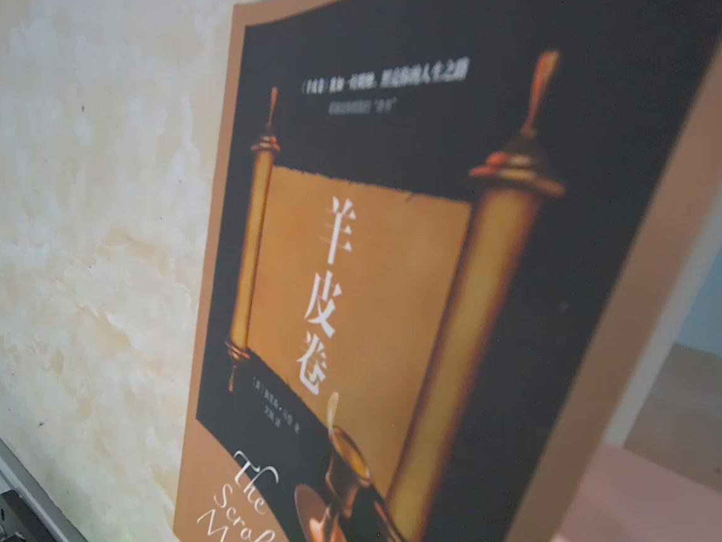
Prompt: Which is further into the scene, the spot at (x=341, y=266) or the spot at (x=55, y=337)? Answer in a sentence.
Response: Between the spot at (x=341, y=266) and the spot at (x=55, y=337), the more distant from the lens is the spot at (x=55, y=337).

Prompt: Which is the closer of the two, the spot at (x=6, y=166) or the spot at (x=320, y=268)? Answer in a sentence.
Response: Of the spot at (x=6, y=166) and the spot at (x=320, y=268), the lower depth value goes to the spot at (x=320, y=268).

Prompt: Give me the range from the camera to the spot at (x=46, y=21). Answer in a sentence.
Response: Looking through the camera, the spot at (x=46, y=21) is about 21.9 cm away.

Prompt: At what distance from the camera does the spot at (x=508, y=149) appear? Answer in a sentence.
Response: The distance from the camera to the spot at (x=508, y=149) is 8.8 cm.

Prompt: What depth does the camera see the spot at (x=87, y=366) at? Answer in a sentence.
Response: Seen from the camera, the spot at (x=87, y=366) lies at a depth of 22.6 cm.

